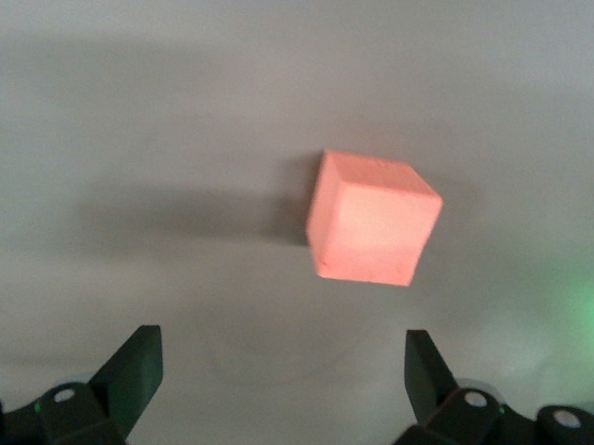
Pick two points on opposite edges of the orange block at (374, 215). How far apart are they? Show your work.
Real size ~ 7.9 cm
Edges: (363, 280), (384, 160)
Apparent size = sqrt((384 - 363)**2 + (280 - 160)**2) = 122 px
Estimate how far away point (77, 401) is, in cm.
10.1
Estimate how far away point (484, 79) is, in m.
0.257
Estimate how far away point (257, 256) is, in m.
0.321
